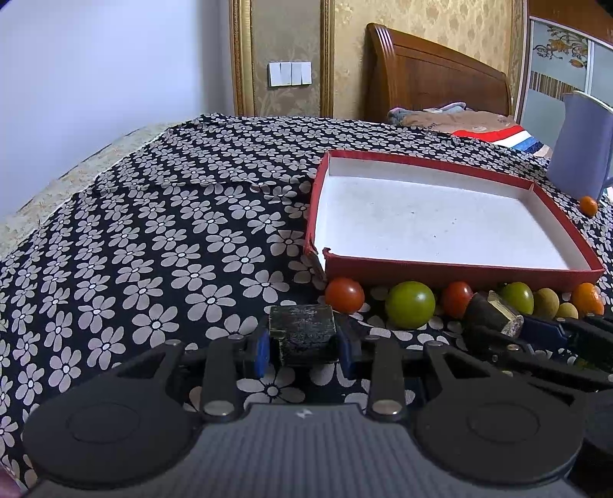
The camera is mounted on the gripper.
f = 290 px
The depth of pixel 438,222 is 0.281 m.
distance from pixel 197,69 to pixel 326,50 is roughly 0.486 m
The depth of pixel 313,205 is 0.241 m.
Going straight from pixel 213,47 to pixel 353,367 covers 1.057 m.
